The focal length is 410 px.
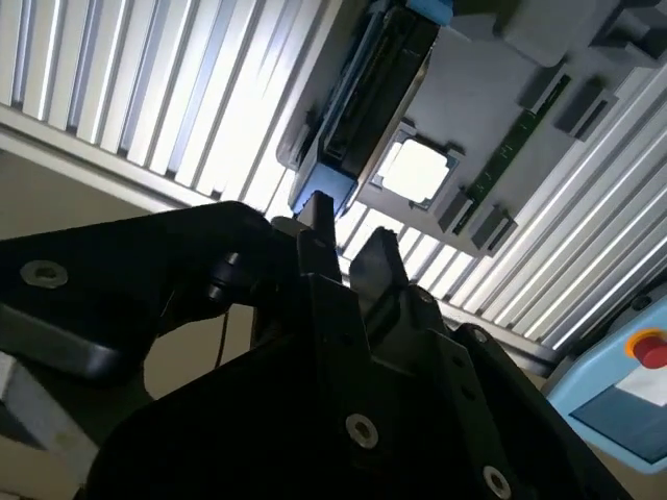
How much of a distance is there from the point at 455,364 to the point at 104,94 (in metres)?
0.332

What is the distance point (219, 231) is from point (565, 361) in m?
0.427

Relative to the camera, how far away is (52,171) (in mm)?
348

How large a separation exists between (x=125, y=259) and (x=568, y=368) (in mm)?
441

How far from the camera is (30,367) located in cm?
6.4

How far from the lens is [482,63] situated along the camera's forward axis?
0.952ft

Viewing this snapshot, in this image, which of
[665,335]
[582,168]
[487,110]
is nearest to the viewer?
[487,110]

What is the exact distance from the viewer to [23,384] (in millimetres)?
64

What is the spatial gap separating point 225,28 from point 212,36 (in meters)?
0.012

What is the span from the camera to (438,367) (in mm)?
90

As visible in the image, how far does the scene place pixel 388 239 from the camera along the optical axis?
0.146 metres

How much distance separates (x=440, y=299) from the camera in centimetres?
40.4

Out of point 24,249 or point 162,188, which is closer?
point 24,249

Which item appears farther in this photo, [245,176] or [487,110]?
[245,176]

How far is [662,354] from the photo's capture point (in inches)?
14.29

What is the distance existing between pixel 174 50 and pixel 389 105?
0.207 m

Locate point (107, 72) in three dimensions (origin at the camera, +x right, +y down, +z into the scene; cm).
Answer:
(-16.7, -13.1, 30.5)

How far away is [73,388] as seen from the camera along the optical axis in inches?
2.54

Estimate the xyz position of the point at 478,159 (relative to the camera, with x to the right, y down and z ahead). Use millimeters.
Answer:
(116, -69, 325)

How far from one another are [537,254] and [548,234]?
0.83 inches

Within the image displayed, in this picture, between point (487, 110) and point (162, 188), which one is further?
point (162, 188)

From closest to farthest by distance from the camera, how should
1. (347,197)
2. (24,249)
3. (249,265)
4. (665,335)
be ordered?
(24,249)
(249,265)
(347,197)
(665,335)

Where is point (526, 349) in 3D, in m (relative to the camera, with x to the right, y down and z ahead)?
(0.207, 0.108, 0.435)
